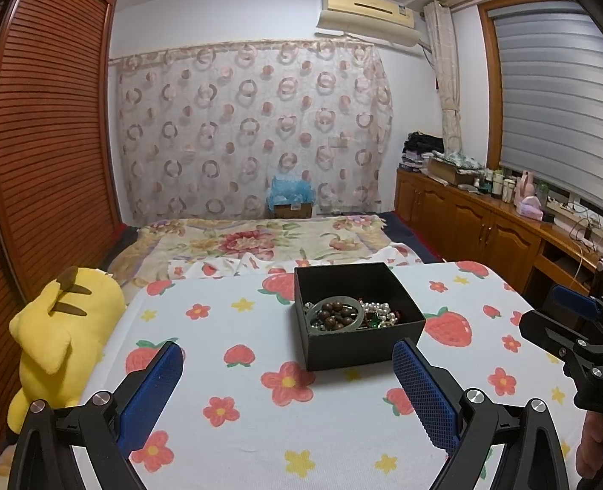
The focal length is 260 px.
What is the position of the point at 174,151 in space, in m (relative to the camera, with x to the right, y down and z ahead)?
(-1.002, -0.775, 1.841)

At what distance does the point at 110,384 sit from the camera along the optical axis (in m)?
0.206

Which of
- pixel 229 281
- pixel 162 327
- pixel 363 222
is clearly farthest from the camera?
pixel 363 222

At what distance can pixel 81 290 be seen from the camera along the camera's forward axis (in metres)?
0.455

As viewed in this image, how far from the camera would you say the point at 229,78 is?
5.599 feet

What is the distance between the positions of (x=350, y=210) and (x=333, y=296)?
1.957 m

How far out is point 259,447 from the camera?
0.172 m

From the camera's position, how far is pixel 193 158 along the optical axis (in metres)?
1.900

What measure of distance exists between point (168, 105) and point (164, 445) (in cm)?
220.5

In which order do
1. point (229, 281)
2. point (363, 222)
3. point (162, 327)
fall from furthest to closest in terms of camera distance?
point (363, 222), point (229, 281), point (162, 327)

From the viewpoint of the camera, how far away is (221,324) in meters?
0.317

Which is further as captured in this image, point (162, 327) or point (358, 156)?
point (358, 156)

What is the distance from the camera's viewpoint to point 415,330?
0.247 m

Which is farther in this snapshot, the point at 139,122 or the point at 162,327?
the point at 139,122

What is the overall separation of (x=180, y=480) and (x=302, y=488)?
0.102 meters

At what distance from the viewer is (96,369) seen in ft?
0.718

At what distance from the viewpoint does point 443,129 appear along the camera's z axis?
1.874 m

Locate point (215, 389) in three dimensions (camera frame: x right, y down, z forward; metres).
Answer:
(-0.087, 0.146, 0.226)

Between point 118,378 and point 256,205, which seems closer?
point 118,378

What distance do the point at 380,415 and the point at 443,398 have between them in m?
0.180

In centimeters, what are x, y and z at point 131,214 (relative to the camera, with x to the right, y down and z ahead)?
(-149.3, -29.9, 195.8)

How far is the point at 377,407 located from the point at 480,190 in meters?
1.846

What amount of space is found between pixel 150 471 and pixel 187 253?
1066 millimetres
